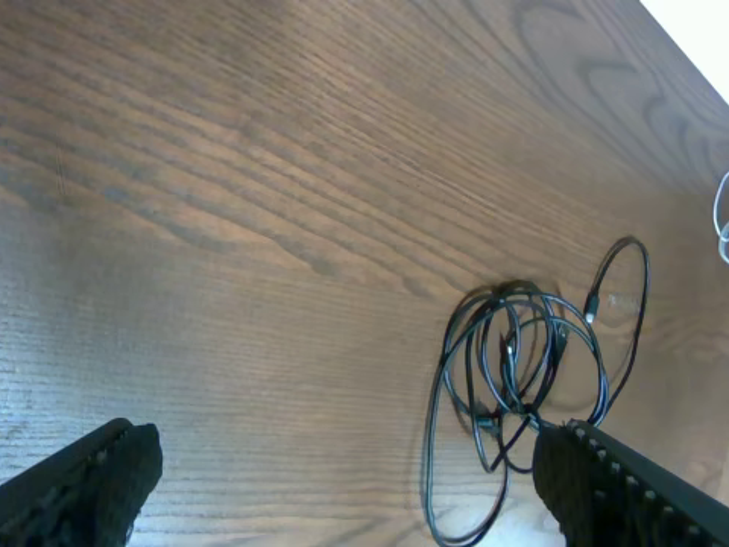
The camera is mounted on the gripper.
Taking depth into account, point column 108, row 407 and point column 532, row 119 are 16 inches apart.
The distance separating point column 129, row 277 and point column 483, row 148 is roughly 11 inches.
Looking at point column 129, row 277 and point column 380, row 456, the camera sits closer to point column 129, row 277.
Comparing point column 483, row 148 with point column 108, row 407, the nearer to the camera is point column 108, row 407.
